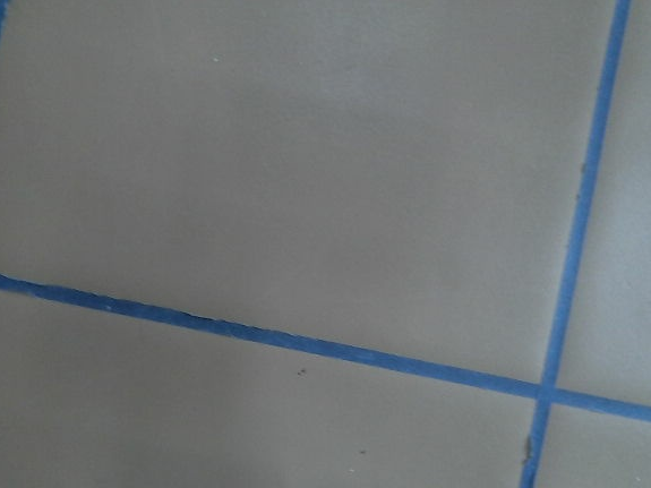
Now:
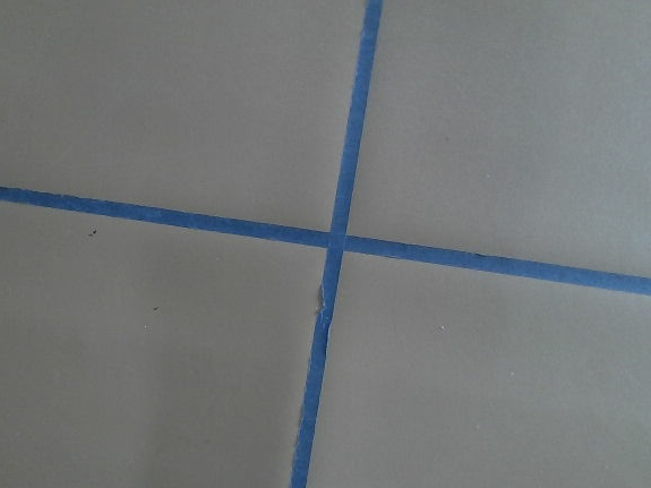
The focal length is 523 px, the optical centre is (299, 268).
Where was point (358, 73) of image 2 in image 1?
[573, 232]
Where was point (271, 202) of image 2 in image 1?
[485, 351]
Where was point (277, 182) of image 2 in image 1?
[492, 332]
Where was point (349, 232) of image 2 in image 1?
[558, 385]
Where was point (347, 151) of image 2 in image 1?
[559, 306]
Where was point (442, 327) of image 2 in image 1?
[637, 479]
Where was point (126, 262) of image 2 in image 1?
[335, 403]
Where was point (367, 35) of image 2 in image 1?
[583, 198]
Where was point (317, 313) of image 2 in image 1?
[524, 462]
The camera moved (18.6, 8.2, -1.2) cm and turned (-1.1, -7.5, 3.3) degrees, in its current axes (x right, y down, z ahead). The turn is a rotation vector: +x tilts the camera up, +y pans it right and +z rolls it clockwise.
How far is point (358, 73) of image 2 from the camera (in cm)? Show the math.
Match in image 1: (573, 232)
Lens distortion: small
With the camera's turn undone = (573, 232) rotated by (1.1, 7.5, -3.3) degrees = (665, 199)
Parallax in x = 665 - 358 = 307 px
Pixels from centre = 665 - 299 = 366 px
Depth = (focal length · move right - pixels from centre · move ahead) / parallax = (523 · 18.6 - 366 · (-1.2)) / 307 = (9727.8 - (-439.2)) / 307 = 10167 / 307 = 33.1 cm
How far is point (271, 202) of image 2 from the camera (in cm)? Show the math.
Match in image 1: (485, 351)
Lens distortion: small
With the camera's turn undone = (485, 351) rotated by (1.1, 7.5, -3.3) degrees = (570, 332)
Parallax in x = 570 - 271 = 299 px
Pixels from centre = 570 - 299 = 271 px
Depth = (focal length · move right - pixels from centre · move ahead) / parallax = (523 · 18.6 - 271 · (-1.2)) / 299 = (9727.8 - (-325.2)) / 299 = 10053 / 299 = 33.6 cm
